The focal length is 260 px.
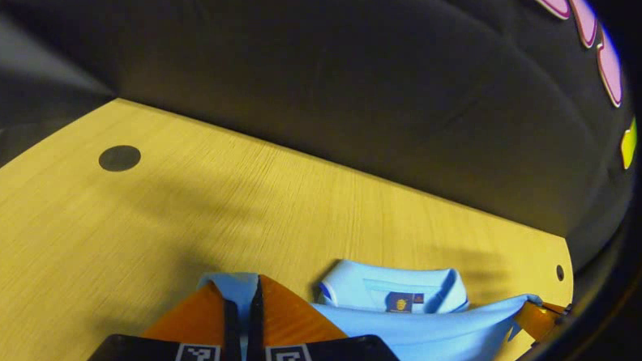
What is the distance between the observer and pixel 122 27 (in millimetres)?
174

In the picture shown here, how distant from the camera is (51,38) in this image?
0.511ft

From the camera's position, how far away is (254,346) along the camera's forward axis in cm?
7.7

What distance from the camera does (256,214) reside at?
24.2 cm

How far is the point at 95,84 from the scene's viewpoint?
0.842ft

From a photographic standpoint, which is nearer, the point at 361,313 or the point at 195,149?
the point at 361,313

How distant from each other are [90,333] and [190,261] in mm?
111

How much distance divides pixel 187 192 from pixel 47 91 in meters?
0.33

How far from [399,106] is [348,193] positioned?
0.415 feet

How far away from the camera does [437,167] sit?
0.30 meters

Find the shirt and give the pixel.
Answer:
(426, 346)

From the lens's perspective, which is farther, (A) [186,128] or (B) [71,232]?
(A) [186,128]

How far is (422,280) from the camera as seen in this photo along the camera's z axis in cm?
24.0

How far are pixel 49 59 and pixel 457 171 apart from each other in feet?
1.98

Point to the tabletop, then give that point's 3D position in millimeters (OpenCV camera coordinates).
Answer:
(70, 228), at (-211, 56, 143)

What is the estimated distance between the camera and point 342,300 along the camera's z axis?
197 millimetres

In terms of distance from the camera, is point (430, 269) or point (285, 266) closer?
point (285, 266)

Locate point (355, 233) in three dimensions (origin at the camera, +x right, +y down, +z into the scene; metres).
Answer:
(0.038, 0.062, 0.265)

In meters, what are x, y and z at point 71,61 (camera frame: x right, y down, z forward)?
(-0.345, -0.197, 0.203)
